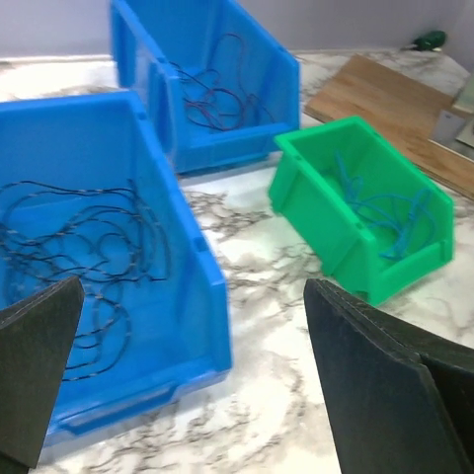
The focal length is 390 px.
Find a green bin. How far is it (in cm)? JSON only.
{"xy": [344, 183], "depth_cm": 46.5}
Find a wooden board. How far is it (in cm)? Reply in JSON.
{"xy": [399, 106], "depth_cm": 58.7}
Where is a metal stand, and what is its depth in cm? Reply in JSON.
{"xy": [471, 137], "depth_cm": 53.3}
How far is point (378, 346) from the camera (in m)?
0.087
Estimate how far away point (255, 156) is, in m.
0.447
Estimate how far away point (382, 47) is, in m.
0.740
